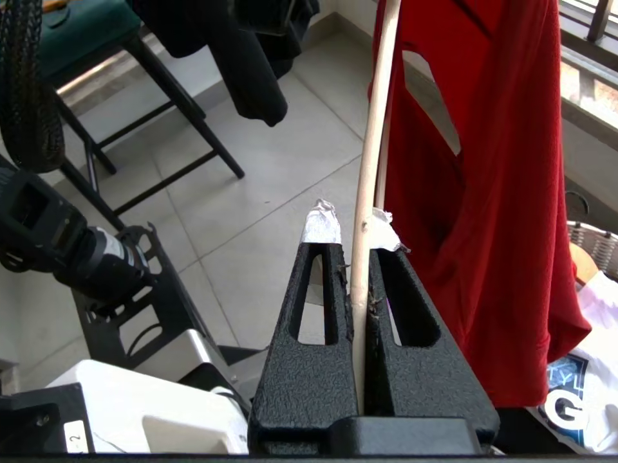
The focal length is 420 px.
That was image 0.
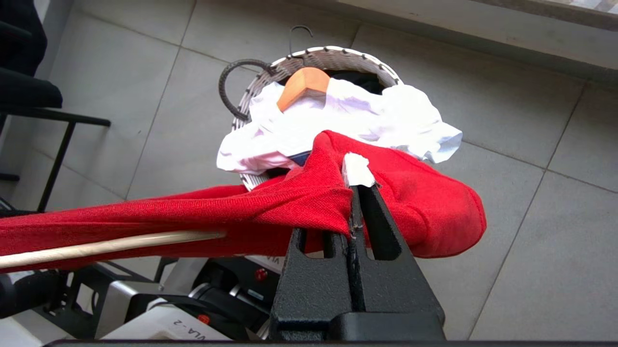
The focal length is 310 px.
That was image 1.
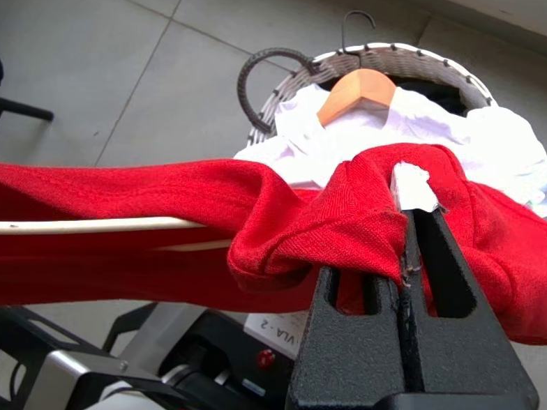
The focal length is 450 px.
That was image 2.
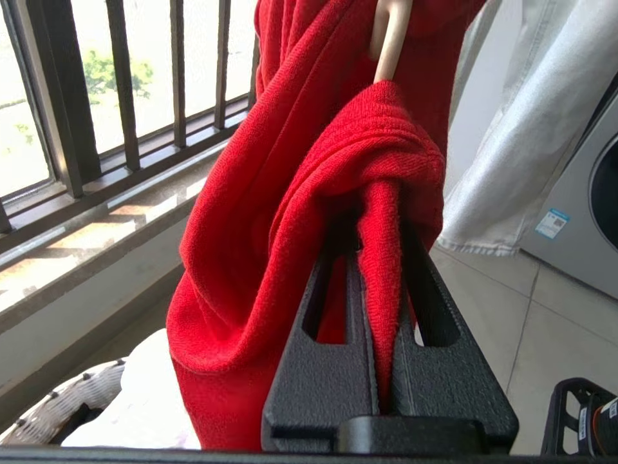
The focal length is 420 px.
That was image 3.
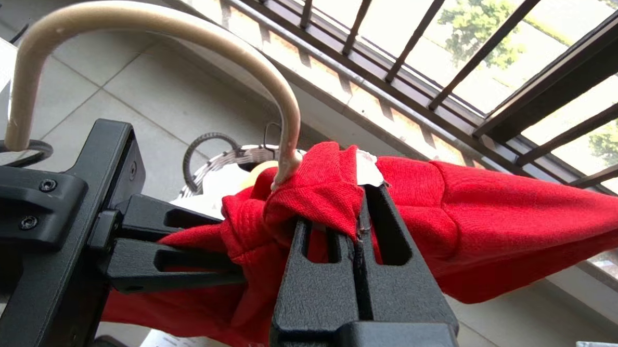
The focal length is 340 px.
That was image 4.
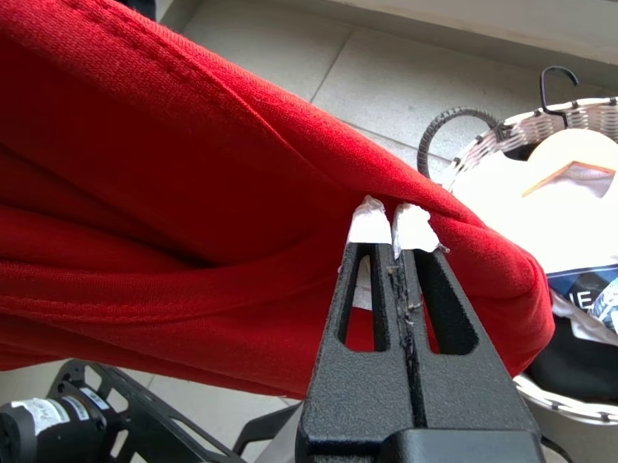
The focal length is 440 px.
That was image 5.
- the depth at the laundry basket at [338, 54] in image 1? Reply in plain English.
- The laundry basket at [338, 54] in image 1 lies at roughly 0.615 m from the camera.
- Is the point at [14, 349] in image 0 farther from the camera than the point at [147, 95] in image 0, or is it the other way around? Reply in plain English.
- Comparing the point at [147, 95] in image 0 and the point at [14, 349] in image 0, the more distant object is the point at [147, 95] in image 0.
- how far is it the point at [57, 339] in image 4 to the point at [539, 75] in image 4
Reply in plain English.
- The distance from the point at [57, 339] in image 4 to the point at [539, 75] in image 4 is 0.884 m.
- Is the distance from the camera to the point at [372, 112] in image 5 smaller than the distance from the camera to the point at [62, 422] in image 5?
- No
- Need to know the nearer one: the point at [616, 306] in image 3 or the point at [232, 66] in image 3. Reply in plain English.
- Of the point at [616, 306] in image 3 and the point at [232, 66] in image 3, the one in front from the camera's view is the point at [232, 66] in image 3.
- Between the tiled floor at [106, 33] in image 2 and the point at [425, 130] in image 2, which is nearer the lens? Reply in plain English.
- Comparing the point at [425, 130] in image 2 with the tiled floor at [106, 33] in image 2, the nearer to the camera is the point at [425, 130] in image 2.
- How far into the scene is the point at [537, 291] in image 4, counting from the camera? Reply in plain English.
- The range from the camera to the point at [537, 291] in image 4 is 1.077 m.
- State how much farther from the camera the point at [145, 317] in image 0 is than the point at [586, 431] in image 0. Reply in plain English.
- How much farther the point at [145, 317] in image 0 is than the point at [586, 431] in image 0 from the camera: 0.131 m.
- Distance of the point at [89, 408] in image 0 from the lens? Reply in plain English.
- The distance between the lens and the point at [89, 408] in image 0 is 0.262 m.
